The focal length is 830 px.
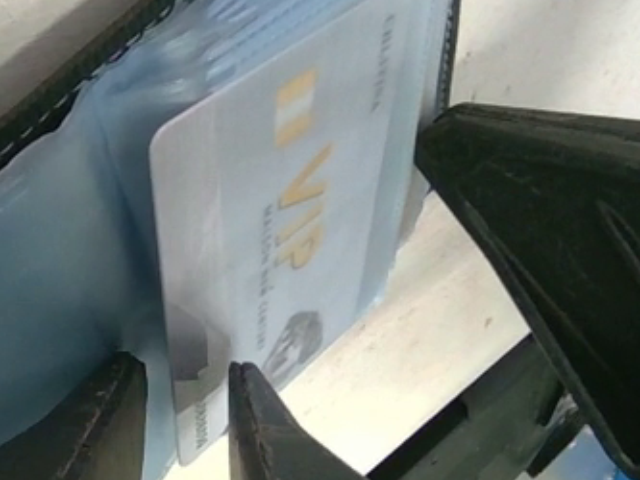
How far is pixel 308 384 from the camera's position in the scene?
0.221 meters

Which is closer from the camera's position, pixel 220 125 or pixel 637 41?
pixel 220 125

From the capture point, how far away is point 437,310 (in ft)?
0.880

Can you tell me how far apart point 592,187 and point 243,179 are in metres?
0.072

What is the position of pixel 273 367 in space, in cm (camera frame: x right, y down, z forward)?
(-1.0, 2.6, 16.9)

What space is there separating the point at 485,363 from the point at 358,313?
166mm

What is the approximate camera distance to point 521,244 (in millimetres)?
174

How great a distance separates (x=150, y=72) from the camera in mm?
107

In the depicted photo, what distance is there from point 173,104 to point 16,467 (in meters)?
0.050

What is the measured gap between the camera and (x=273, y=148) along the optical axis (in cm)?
12.9

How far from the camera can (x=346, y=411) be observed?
25.3 cm

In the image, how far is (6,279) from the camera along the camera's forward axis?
0.109 metres

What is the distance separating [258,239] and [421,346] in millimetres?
149

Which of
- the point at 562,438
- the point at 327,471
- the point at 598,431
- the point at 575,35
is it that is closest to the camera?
the point at 327,471

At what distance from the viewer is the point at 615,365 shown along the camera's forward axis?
6.98 inches

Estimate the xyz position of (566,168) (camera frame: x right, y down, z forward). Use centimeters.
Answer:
(4.5, -1.3, 16.4)

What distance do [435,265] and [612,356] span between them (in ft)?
0.254

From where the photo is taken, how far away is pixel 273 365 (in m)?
0.168

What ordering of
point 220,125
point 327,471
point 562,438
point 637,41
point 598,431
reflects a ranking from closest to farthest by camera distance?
point 327,471 < point 220,125 < point 598,431 < point 637,41 < point 562,438

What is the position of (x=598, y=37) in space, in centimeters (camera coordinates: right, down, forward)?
(7.9, -5.8, 25.6)

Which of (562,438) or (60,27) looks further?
(562,438)

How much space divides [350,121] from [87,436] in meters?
0.070

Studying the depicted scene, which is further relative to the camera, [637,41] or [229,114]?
[637,41]
